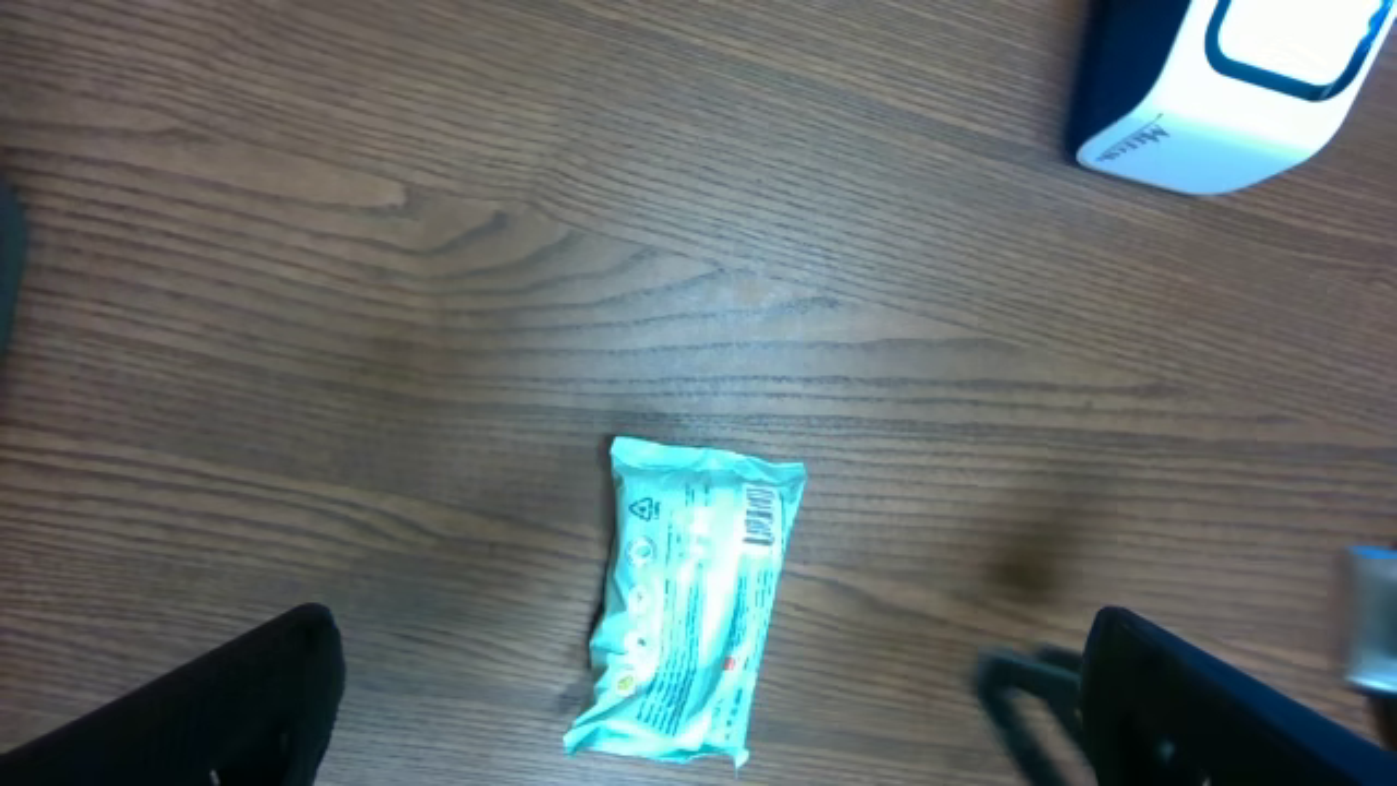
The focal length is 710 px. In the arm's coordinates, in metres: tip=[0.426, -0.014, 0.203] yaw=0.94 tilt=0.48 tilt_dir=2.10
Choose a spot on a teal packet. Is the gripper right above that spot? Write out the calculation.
Teal packet: at (706, 501)
Where the gripper would land: (599, 467)
Gap right in the picture ~ 0.042 m
Gap up in the picture ~ -0.012 m
Picture right, in the arm's axes = (cos(yaw), sin(yaw)) = (cos(0.94), sin(0.94)) = (0.590, 0.808)
Picture up, in the arm's axes = (-sin(yaw), cos(yaw)) = (-0.808, 0.590)
Move = gap right * picture right + gap up * picture up = 0.042 * (0.590, 0.808) + (-0.012) * (-0.808, 0.590) = (0.034, 0.027) m
Target = tip + move = (0.426, -0.014) + (0.034, 0.027) = (0.460, 0.013) m
Distance to move = sqrt(0.034**2 + 0.027**2) = 0.043 m
Lined up (within 0.02 m)? 0.043 >= 0.02, so no
